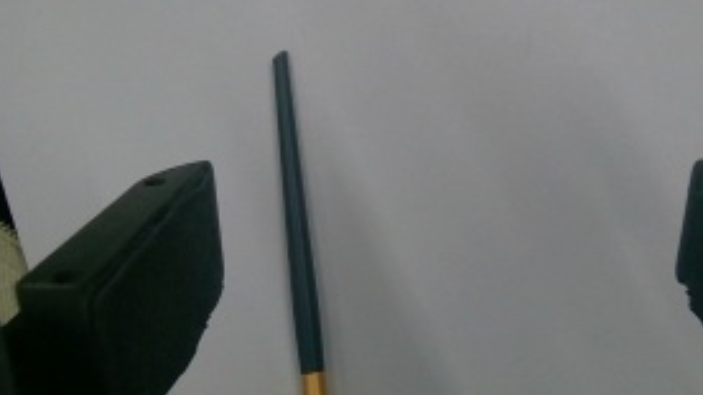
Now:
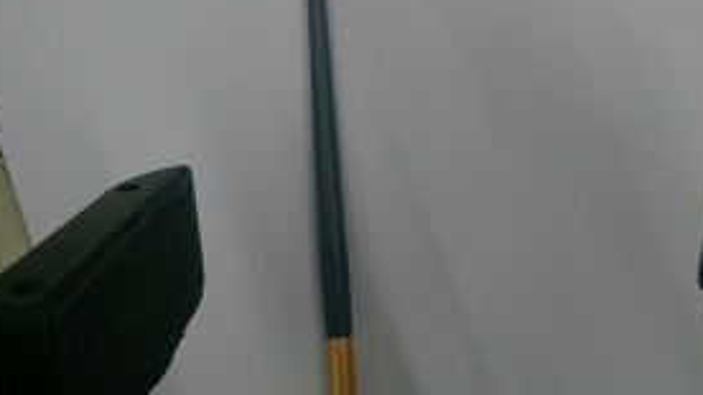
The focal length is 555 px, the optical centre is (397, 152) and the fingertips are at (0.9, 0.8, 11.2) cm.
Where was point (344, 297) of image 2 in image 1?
[316, 337]
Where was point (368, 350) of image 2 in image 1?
[339, 382]
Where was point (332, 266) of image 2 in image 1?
[303, 307]
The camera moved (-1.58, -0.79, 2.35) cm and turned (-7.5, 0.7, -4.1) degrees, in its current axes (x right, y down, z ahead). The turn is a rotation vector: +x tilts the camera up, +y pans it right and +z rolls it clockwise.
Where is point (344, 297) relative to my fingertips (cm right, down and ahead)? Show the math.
Same point in image 1: (316, 337)
Lens distortion: small
Corrected for the turn = (316, 337) rotated by (7.5, -0.7, 4.1) degrees = (302, 253)
Shift in y = 253 − 297 = -44 px
Pixels from centre = 253 − 152 = 101 px
Depth = (focal length × move down − pixels from centre × move ahead) / shift = (555 × (-0.79) − 101 × 2.35) / (-44) = (-438.45 − 237.35) / (-44) = -675.8 / (-44) = 15.4 cm
Right of the camera = (x − centre x) × depth / focal length = (344 − 397) × 15.4 / 555 = -1.5 cm
Down from the camera = (y − centre y) × depth / focal length = (297 − 152) × 15.4 / 555 = 4.0 cm
From the fingertips = (right, down, depth) − fingertips = (-1.5, 4.0, 15.4) − (0.9, 0.8, 11.2) = (-2.4, 3.2, 4.2) cm
Between the fingers? no
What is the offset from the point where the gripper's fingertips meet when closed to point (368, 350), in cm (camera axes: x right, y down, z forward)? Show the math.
Same point in image 1: (339, 382)
Lens distortion: small
Corrected for the turn = (339, 382) rotated by (7.5, -0.7, 4.1) degrees = (322, 296)
Shift in y = 296 − 350 = -54 px
Pixels from centre = 296 − 152 = 144 px
Depth = (focal length × move down − pixels from centre × move ahead) / shift = (555 × (-0.79) − 144 × 2.35) / (-54) = (-438.45 − 338.4) / (-54) = -776.85 / (-54) = 14.4 cm
Right of the camera = (x − centre x) × depth / focal length = (368 − 397) × 14.4 / 555 = -0.8 cm
Down from the camera = (y − centre y) × depth / focal length = (350 − 152) × 14.4 / 555 = 5.1 cm
From the fingertips = (right, down, depth) − fingertips = (-0.8, 5.1, 14.4) − (0.9, 0.8, 11.2) = (-1.7, 4.3, 3.2) cm
Between the fingers? no
